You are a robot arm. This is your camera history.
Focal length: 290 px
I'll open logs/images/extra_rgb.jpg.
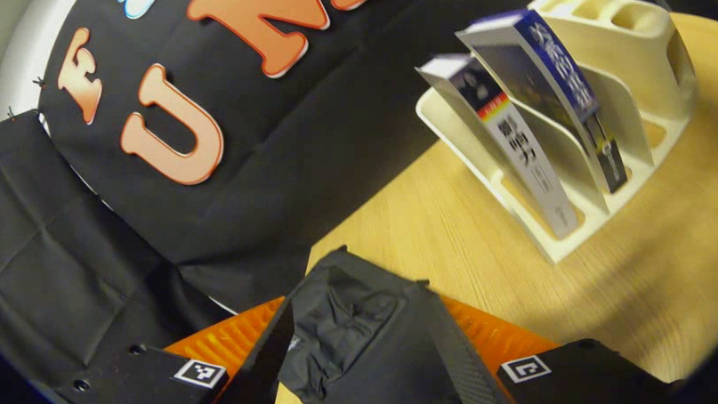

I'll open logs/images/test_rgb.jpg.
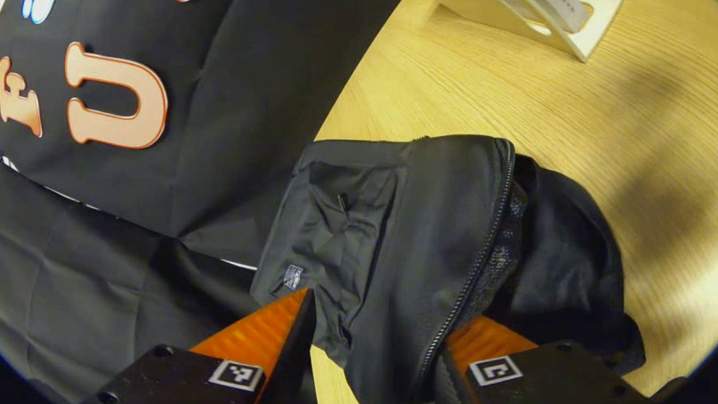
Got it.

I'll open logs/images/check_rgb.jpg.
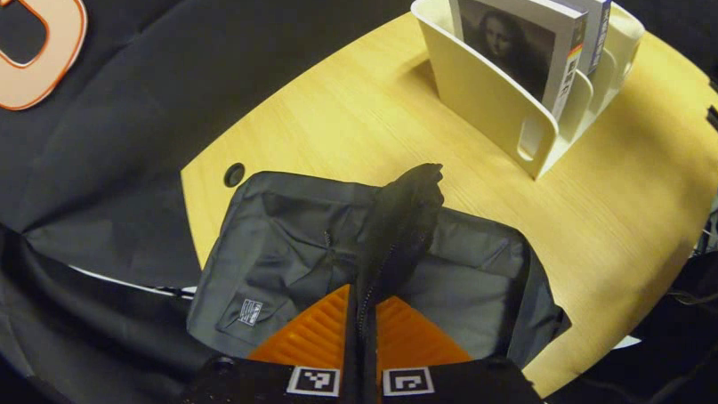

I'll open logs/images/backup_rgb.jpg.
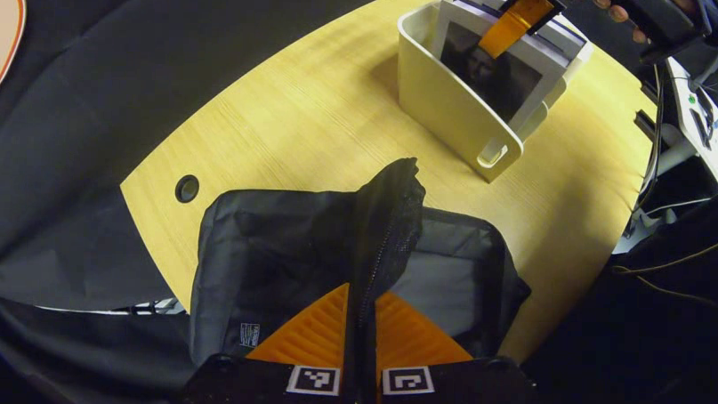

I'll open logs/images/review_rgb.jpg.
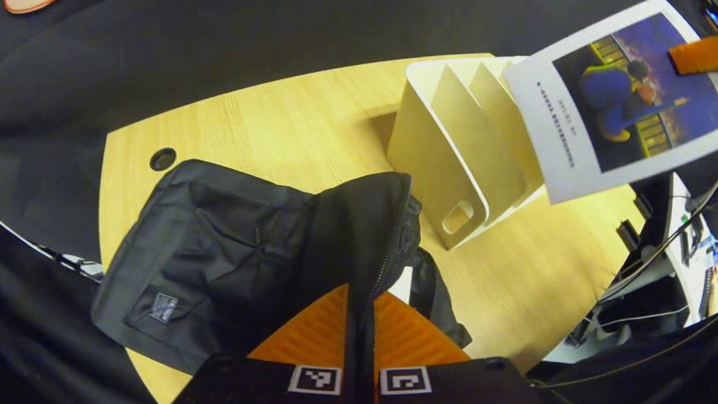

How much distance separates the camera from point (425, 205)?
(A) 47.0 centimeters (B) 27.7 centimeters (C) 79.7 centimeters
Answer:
(A)
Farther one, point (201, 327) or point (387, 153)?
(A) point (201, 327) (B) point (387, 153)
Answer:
(B)
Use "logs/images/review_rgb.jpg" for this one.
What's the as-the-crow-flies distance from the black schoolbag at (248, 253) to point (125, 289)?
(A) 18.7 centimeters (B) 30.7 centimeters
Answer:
(A)
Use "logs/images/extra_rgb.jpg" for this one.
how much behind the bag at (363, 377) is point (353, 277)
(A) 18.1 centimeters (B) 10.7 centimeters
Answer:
(A)
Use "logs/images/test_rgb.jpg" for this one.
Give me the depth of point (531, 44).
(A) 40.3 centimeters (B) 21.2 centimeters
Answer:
(B)
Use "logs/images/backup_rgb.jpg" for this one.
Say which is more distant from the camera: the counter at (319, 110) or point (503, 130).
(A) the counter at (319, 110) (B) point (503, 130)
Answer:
(A)
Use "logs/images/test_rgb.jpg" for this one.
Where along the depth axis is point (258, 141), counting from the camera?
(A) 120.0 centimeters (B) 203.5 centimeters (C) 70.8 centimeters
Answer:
(C)
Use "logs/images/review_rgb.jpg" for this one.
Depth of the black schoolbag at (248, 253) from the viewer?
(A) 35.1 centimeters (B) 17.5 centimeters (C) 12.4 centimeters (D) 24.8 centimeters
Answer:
(A)
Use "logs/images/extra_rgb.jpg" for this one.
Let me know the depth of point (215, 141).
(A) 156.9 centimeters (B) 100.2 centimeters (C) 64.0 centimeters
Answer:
(C)
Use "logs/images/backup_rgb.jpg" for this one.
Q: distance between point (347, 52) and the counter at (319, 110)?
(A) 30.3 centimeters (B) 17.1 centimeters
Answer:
(B)
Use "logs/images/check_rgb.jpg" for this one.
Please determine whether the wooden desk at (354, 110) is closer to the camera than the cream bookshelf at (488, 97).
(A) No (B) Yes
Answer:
(A)
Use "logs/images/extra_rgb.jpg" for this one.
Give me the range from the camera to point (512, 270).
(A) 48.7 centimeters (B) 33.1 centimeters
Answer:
(B)
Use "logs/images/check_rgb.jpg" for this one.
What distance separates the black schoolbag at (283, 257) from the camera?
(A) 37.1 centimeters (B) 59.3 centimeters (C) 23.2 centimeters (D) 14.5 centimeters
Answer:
(A)
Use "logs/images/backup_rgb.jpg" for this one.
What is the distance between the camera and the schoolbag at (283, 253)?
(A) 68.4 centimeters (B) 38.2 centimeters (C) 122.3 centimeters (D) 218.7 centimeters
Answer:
(B)
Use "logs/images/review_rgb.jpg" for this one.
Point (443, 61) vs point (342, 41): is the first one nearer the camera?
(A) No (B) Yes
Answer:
(B)
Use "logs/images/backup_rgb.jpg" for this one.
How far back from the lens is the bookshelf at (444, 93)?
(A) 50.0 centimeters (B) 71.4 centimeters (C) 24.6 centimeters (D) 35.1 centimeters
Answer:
(D)
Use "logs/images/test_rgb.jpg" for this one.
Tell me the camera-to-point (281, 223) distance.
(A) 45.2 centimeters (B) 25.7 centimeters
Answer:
(A)
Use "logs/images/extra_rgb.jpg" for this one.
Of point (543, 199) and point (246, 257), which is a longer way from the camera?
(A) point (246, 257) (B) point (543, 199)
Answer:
(A)
